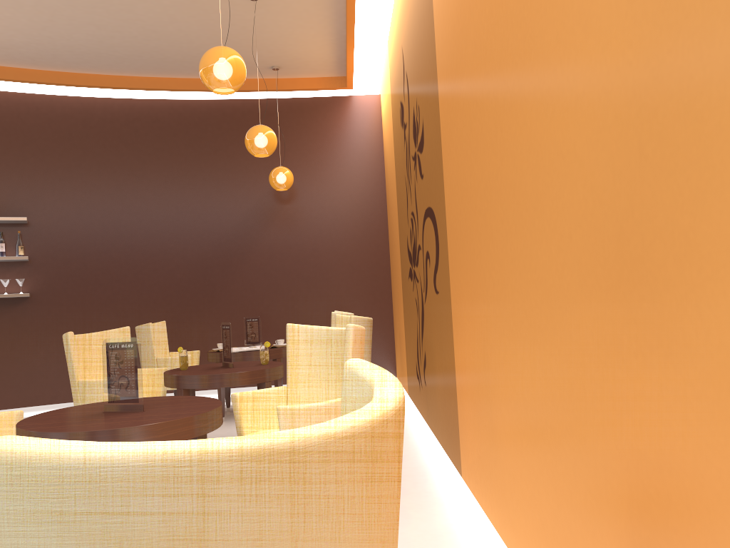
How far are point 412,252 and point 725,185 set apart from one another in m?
4.52

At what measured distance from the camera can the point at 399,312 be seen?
23.6ft

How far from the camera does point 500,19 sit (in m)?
2.21

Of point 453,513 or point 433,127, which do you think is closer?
point 453,513

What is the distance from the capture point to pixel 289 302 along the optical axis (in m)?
8.12

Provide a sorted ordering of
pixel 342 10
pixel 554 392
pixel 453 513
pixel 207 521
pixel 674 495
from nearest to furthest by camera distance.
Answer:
1. pixel 207 521
2. pixel 674 495
3. pixel 554 392
4. pixel 453 513
5. pixel 342 10

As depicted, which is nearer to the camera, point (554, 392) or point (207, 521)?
point (207, 521)

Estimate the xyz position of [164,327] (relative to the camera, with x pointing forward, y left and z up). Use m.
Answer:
(6.83, 2.17, -0.58)

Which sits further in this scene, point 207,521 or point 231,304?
point 231,304

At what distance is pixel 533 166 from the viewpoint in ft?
6.31

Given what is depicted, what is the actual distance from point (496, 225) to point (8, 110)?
7.07m

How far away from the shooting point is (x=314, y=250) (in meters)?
8.17

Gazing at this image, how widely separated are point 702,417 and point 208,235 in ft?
24.5

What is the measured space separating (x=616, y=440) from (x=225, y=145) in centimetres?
739

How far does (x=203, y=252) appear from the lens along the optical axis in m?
8.02

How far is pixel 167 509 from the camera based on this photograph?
61cm

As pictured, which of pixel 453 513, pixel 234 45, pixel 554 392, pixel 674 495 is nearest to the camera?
pixel 674 495

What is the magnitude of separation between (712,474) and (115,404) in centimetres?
253

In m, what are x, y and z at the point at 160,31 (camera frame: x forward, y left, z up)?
(6.51, 2.11, 2.50)

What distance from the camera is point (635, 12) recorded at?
1.23 meters

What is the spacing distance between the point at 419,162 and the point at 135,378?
2.64 m

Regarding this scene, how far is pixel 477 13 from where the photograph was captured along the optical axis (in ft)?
8.39

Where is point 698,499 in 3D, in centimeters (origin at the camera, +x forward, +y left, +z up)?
(110, -58, -39)
